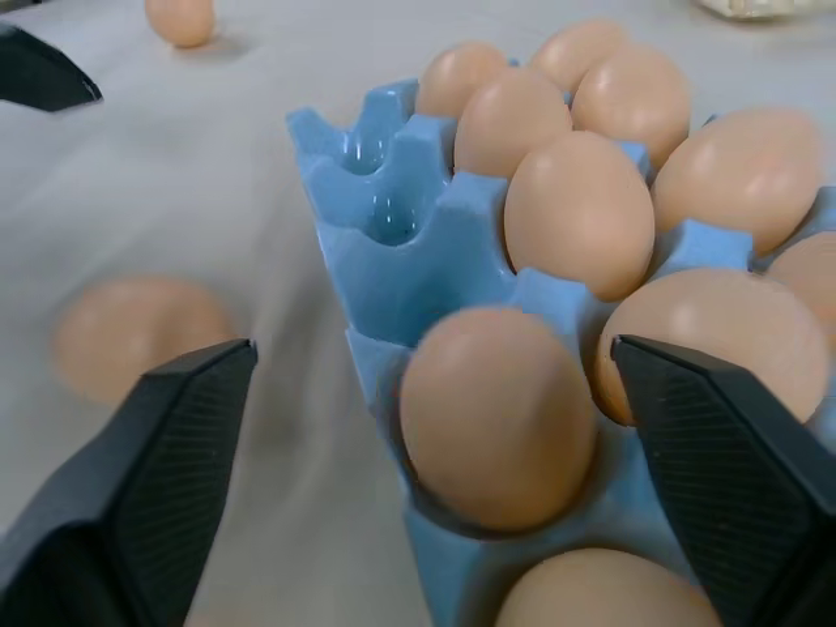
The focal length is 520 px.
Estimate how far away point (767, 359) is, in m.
0.101
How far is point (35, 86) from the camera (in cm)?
19.7
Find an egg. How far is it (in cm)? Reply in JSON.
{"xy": [498, 418], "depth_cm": 9.5}
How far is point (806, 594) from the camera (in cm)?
5.8
